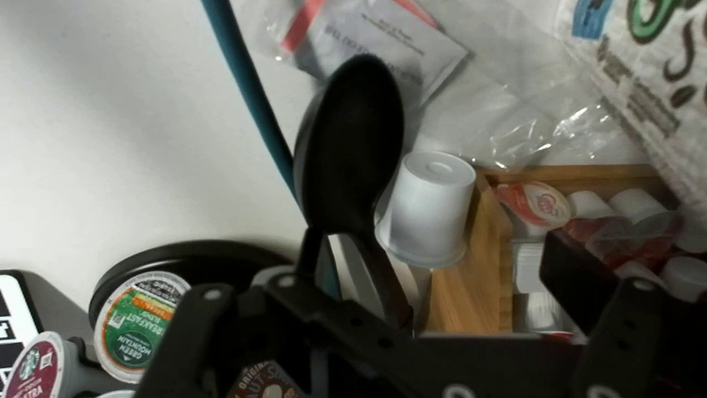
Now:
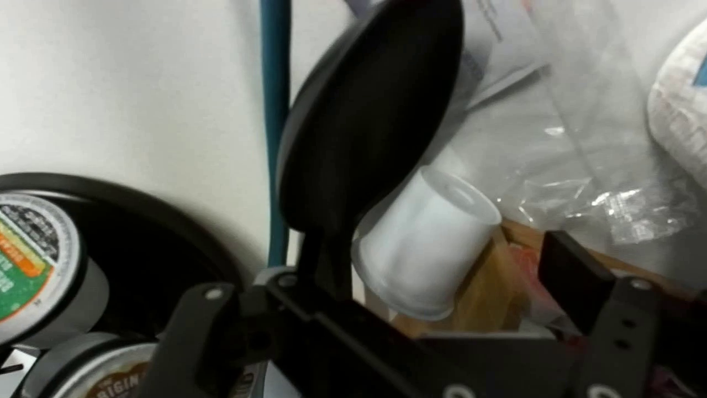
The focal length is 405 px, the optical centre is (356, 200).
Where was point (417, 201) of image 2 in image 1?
[408, 185]
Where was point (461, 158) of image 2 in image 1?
[433, 138]
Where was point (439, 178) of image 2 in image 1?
[421, 160]
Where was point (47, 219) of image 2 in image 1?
[167, 283]
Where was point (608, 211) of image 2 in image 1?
[569, 134]
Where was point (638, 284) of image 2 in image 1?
on the gripper
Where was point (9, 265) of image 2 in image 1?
[158, 319]
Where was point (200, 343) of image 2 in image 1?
on the gripper
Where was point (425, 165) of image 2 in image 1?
[407, 154]
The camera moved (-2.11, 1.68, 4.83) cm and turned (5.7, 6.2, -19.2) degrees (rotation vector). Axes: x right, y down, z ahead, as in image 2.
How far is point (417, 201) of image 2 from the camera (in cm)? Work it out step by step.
Match in image 1: (408, 185)
Lens distortion: small
Corrected for the turn = (408, 185) rotated by (-5.7, -6.2, 19.2) degrees = (360, 235)
Parallax in x = 360 - 417 = -57 px
Pixels from centre = 360 - 356 = 4 px
Depth = (focal length * move right - pixels from centre * move ahead) / parallax = (405 * (-2.11) - 4 * 4.83) / (-57) = (-854.55 - 19.32) / (-57) = -873.87 / (-57) = 15.3 cm
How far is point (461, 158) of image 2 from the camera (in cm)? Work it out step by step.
Match in image 1: (433, 138)
Lens distortion: small
Corrected for the turn = (433, 138) rotated by (-5.7, -6.2, 19.2) degrees = (398, 200)
Parallax in x = 398 - 461 = -63 px
Pixels from centre = 398 - 356 = 42 px
Depth = (focal length * move right - pixels from centre * move ahead) / parallax = (405 * (-2.11) - 42 * 4.83) / (-63) = (-854.55 - 202.86) / (-63) = -1057.41 / (-63) = 16.8 cm
